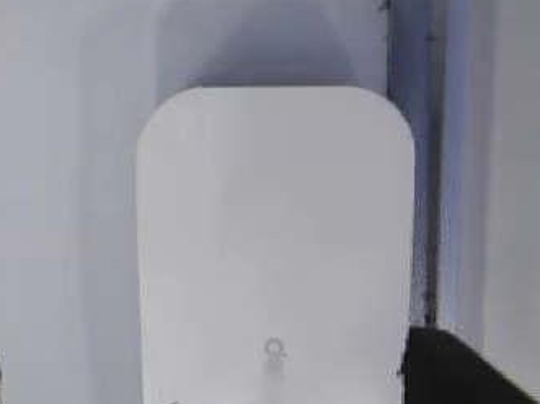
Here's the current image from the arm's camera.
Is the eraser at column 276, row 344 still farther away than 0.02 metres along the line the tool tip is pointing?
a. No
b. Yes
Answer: b
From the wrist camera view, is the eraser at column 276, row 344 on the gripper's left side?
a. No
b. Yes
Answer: a
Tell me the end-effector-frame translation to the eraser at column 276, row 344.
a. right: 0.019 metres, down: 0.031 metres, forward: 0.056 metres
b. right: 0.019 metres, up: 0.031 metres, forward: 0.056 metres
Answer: a
